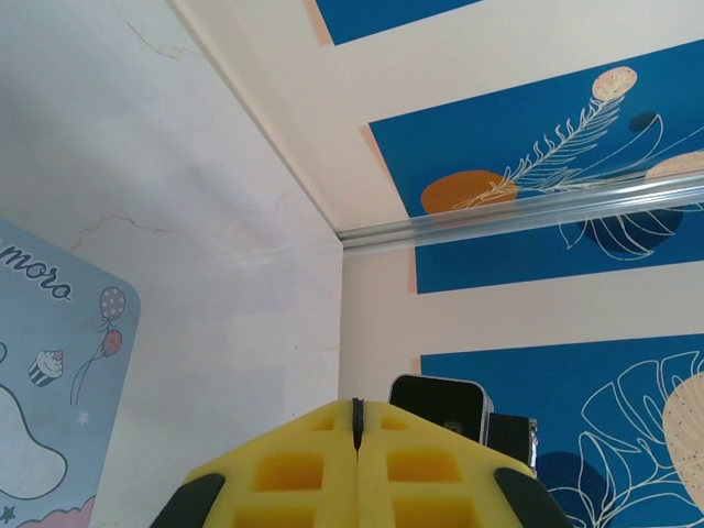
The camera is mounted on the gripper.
distance from camera to the thin dark metal key at pixel (355, 424):
7.9 cm
point (270, 476) depth (from camera):
6.8 cm
camera proximity point (564, 69) vs the large pale blue rounded-square tin at pixel (44, 374):
The large pale blue rounded-square tin at pixel (44, 374)
sensor-to-point (551, 482) distance:
58.0 cm
distance camera to point (62, 180):
28.4 cm
